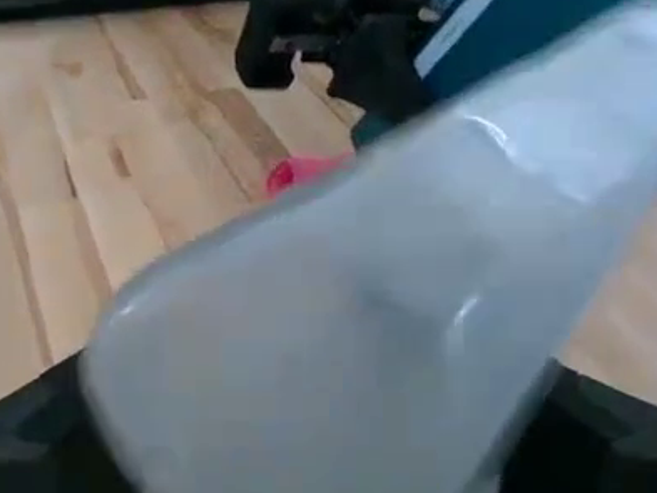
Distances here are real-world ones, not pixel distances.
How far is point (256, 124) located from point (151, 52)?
0.163 m

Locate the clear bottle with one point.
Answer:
(383, 306)

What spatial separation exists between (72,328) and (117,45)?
1.179 feet

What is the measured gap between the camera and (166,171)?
1.368ft

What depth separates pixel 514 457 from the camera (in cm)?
7.9

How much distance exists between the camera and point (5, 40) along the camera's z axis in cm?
51.2

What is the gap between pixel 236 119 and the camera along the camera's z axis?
48.5 cm

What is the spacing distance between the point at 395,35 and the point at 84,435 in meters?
0.305

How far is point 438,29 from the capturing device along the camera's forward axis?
302mm

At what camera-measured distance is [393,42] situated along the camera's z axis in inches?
12.56

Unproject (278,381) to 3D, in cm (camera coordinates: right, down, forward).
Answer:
(-0.6, 1.6, 6.6)

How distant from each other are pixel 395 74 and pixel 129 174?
21.6 cm

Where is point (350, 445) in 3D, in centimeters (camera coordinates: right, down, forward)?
(0.2, 2.4, 6.7)

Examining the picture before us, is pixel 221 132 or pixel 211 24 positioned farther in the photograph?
pixel 211 24

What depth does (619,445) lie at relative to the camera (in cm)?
6.3

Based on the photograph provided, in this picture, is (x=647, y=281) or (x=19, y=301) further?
(x=647, y=281)

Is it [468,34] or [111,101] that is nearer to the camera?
[468,34]

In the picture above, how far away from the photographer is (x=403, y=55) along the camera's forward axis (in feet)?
1.052
